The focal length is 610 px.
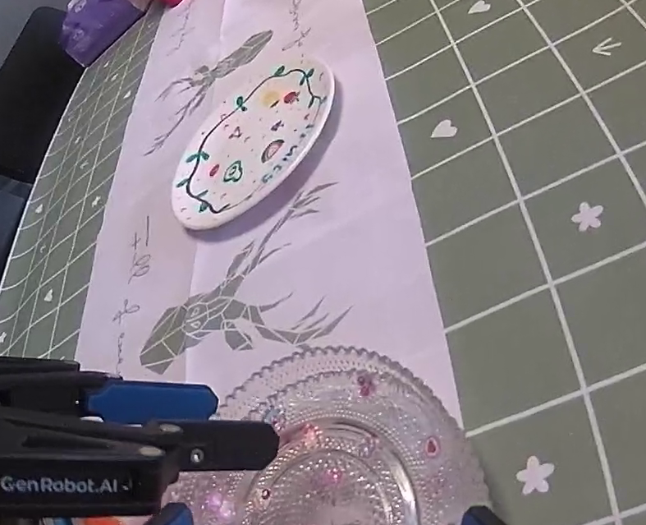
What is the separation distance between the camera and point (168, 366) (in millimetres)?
359

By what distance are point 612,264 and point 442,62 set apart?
18.3 centimetres

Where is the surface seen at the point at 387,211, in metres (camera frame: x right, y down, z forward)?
(0.032, -0.026, 0.309)

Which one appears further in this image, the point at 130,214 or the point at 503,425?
the point at 130,214

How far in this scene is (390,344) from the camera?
0.867 ft

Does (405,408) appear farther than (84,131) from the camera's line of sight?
No

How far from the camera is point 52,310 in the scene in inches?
20.57

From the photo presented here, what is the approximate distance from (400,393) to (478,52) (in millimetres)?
209

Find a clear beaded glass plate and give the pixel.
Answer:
[329, 475]

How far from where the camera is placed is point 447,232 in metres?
0.277

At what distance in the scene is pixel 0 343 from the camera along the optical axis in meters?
0.573

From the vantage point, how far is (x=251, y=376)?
0.304 meters

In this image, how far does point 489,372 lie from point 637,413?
2.42 inches

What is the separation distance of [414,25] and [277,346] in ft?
0.775

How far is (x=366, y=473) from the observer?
0.230 metres

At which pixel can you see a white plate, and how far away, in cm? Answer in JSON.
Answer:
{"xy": [255, 145], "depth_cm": 41.9}

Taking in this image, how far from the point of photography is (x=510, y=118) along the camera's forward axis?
0.293 meters

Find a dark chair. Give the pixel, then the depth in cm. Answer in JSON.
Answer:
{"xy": [9, 105], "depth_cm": 87.4}

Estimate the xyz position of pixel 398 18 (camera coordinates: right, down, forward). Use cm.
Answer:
(5.2, -17.4, 40.9)

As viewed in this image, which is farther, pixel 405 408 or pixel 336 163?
pixel 336 163
